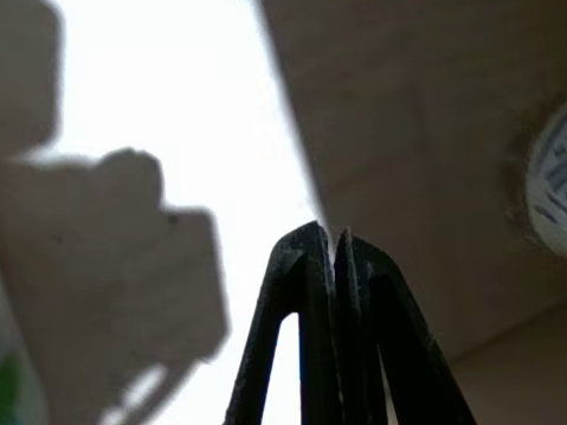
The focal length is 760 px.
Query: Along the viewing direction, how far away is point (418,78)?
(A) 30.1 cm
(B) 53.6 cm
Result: A
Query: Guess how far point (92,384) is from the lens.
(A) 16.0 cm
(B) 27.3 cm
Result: B
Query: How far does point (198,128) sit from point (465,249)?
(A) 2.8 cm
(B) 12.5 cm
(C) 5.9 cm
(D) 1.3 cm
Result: B
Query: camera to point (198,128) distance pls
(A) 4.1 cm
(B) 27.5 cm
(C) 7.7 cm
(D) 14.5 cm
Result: B
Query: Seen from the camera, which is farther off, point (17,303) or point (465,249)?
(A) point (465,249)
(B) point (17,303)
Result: A
